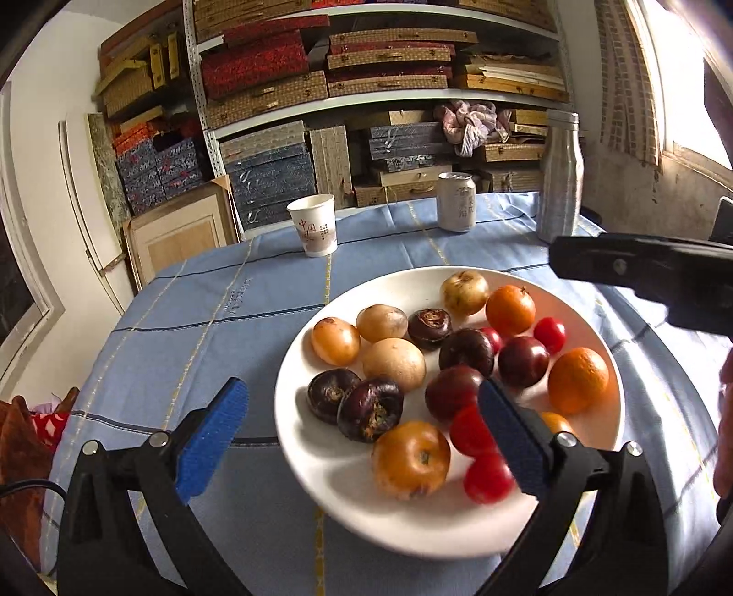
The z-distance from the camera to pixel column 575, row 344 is 18.6 centimeters.
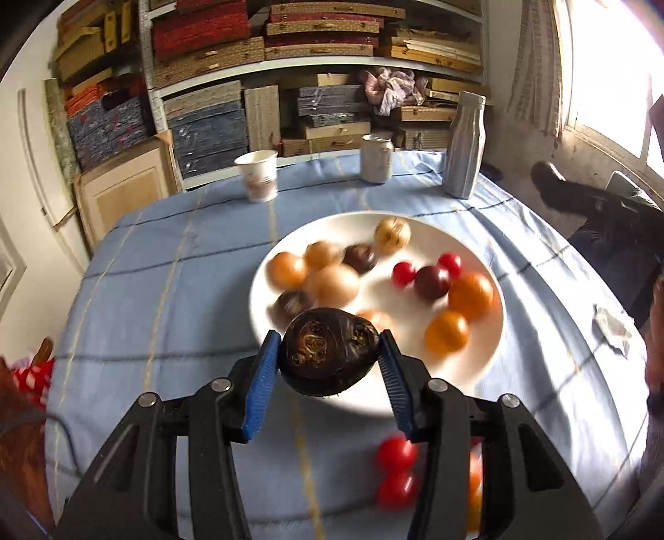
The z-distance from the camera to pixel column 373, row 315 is 20.3 centimeters.
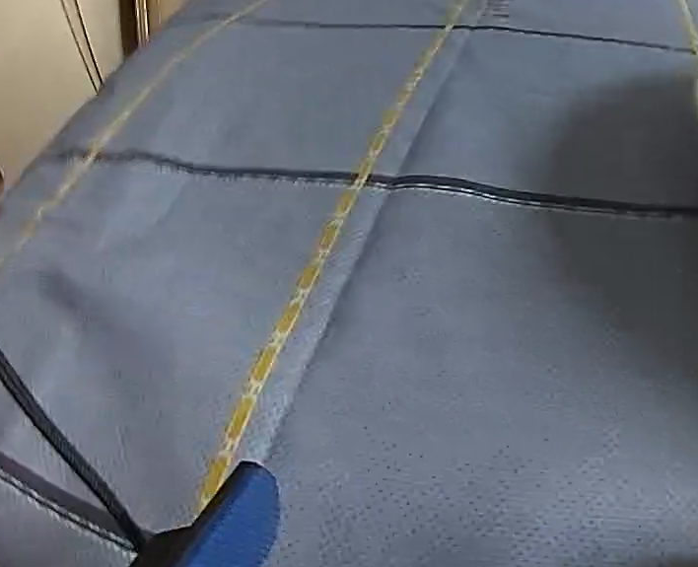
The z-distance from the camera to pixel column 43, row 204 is 28.3 centimeters.
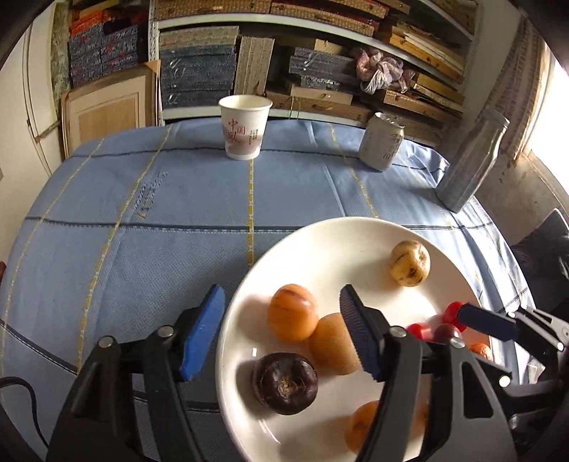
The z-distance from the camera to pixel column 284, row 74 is 93.1 centimeters.
